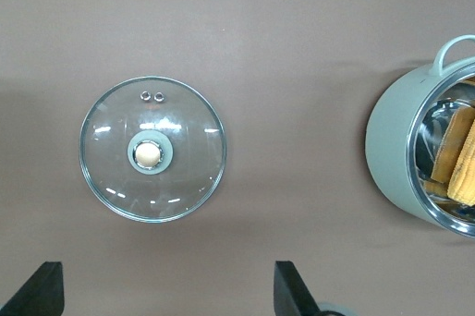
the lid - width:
23.5 centimeters
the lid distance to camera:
52.9 centimeters
